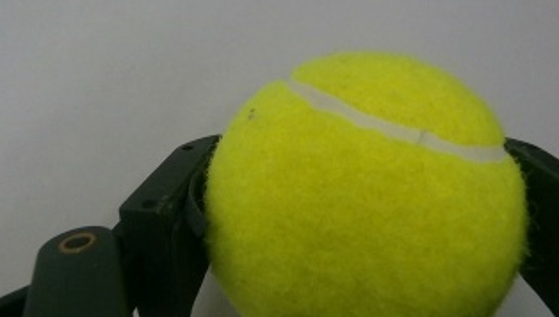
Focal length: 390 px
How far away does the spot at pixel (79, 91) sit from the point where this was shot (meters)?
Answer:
0.144 meters, roughly.
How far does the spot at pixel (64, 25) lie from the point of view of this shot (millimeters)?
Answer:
About 159 millimeters from the camera.
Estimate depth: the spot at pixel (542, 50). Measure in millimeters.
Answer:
It's 162 millimeters away.
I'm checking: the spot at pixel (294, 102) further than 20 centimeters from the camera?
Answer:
nope
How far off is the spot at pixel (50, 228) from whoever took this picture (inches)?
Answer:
Roughly 4.7 inches.
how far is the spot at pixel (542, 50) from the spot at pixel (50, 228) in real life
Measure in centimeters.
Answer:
Around 20.2 centimeters.
